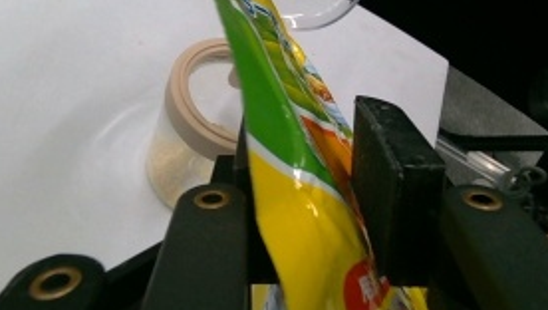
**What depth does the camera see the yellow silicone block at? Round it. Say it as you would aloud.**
no yellow silicone block in this image

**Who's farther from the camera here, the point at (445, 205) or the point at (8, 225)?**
the point at (8, 225)

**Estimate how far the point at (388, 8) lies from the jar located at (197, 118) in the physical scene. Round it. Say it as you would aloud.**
one hundred seventeen centimetres

